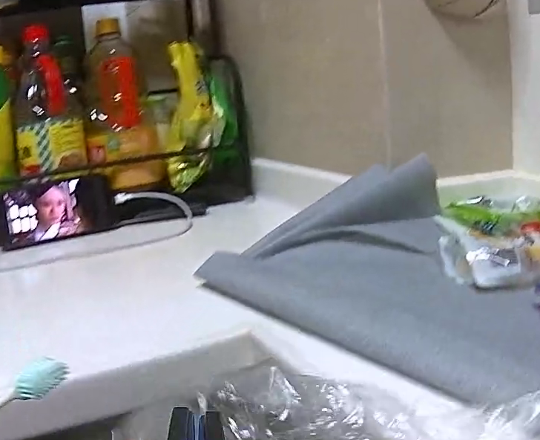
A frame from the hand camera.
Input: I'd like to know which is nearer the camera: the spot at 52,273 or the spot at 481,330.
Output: spot at 481,330
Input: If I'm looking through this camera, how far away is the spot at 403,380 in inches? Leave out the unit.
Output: 12.5
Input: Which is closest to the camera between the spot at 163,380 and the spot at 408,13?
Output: spot at 163,380
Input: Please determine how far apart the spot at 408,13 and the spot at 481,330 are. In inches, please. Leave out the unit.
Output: 14.7
